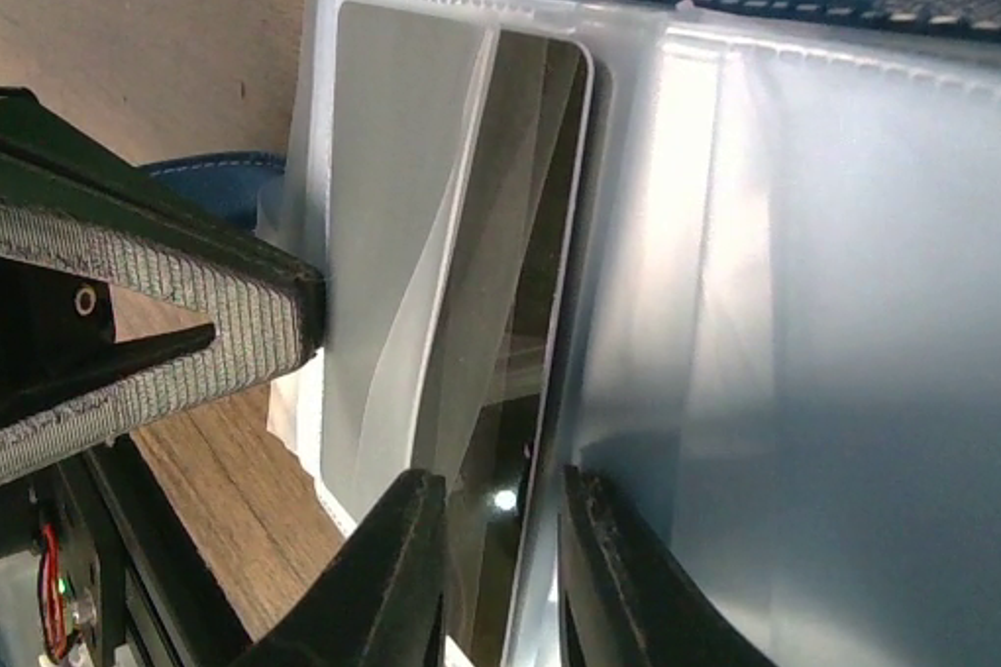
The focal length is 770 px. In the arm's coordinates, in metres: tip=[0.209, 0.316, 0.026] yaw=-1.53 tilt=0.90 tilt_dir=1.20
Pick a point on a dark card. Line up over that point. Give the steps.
Dark card: at (525, 359)
Going straight down, the gripper lands at: (525, 506)
Gap right in the picture ~ 0.001 m
Gap up in the picture ~ 0.020 m
Picture right, in the arm's axes = (cos(yaw), sin(yaw)) = (cos(-1.53), sin(-1.53)) = (0.041, -0.999)
Picture up, in the arm's axes = (-sin(yaw), cos(yaw)) = (0.999, 0.041)
Move = gap right * picture right + gap up * picture up = 0.001 * (0.041, -0.999) + 0.020 * (0.999, 0.041) = (0.020, 0.000) m
Goal = tip + move = (0.209, 0.316) + (0.020, 0.000) = (0.229, 0.316) m
Length of the move = sqrt(0.020**2 + 0.000**2) = 0.02000 m
Lined up before moving (within 0.02 m)? 0.02000 >= 0.02, so no
